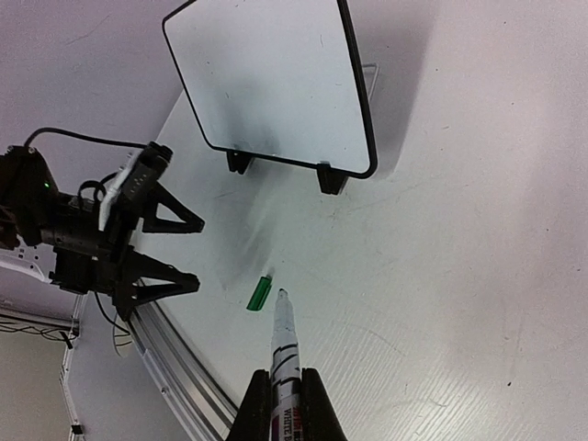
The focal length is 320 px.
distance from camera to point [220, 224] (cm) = 43.6
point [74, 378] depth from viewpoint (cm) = 66.4
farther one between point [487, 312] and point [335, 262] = point [335, 262]
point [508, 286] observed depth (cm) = 20.2
